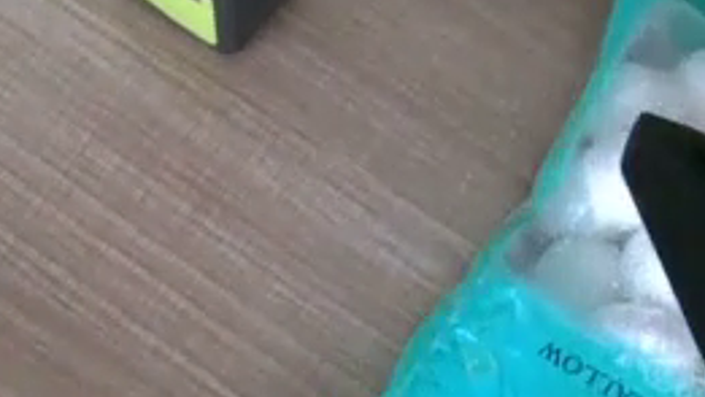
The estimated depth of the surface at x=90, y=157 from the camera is 249 millimetres.
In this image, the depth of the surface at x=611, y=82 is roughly 245 millimetres.
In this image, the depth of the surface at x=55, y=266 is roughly 241 millimetres.
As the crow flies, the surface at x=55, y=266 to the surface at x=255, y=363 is 63 millimetres.
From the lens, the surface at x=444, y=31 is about 273 millimetres away.
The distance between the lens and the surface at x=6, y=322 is 235 millimetres.
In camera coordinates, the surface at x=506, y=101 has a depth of 270 millimetres.
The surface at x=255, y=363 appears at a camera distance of 242 millimetres.
